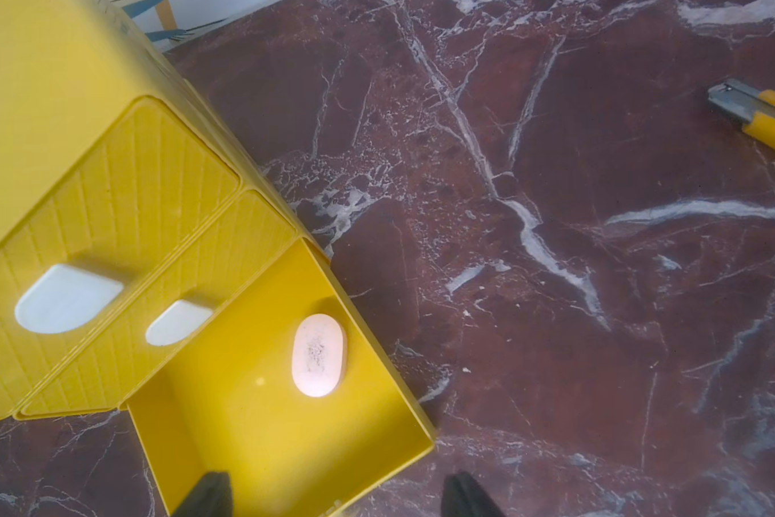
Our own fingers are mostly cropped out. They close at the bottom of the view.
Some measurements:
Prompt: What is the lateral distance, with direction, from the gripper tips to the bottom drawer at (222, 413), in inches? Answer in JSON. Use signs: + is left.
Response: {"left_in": 3.9}

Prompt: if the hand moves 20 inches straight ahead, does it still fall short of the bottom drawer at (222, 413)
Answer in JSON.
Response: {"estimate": false}

